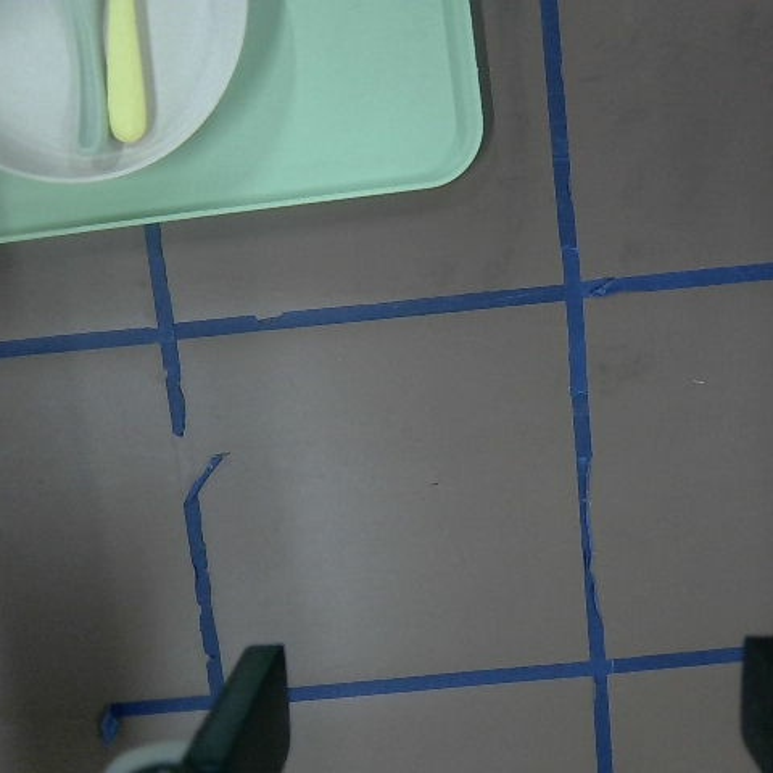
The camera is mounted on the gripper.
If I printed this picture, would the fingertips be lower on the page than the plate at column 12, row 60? yes
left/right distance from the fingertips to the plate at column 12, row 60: left: 26.6 cm
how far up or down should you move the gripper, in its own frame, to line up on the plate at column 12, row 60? up: 21.6 cm
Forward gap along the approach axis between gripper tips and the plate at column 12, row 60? 28.3 cm
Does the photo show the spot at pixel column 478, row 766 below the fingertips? yes
